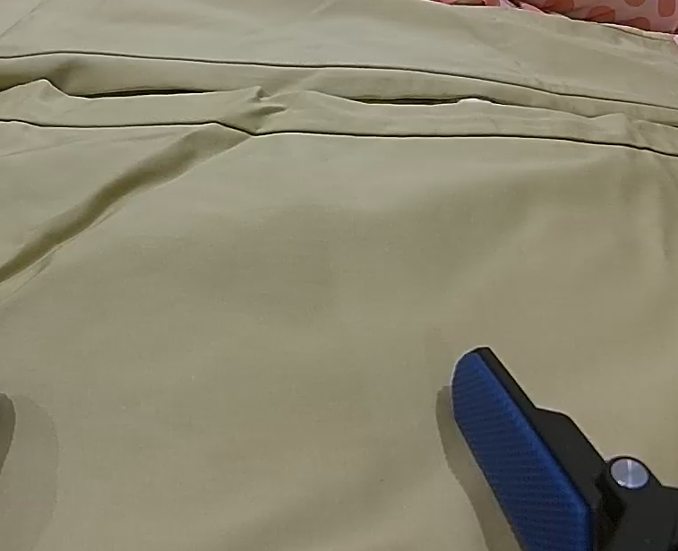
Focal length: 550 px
> Tell me the depth offset from point [434, 351] to point [310, 140]. I need it in mm. No need to be exact.
Roughly 64 millimetres.
> Compare point [70, 45] with point [564, 398]: which one is closer to the camera?
Point [564, 398].
> Are the camera and point [361, 542] less than 200 millimetres apart? True or false?
True.
> Report the depth value at point [264, 154]. I need it in mm. No need to be exact.
Roughly 195 millimetres.
> Using depth, how far is point [361, 542] from point [662, 331], in mm? No need to be exact.
Roughly 118 millimetres.
> Is point [662, 331] less than 240 millimetres out from the lens? True or false?
True.
> Between point [70, 45] and point [564, 398], what's the distance, in mm? No need to be exact.
Roughly 268 millimetres.
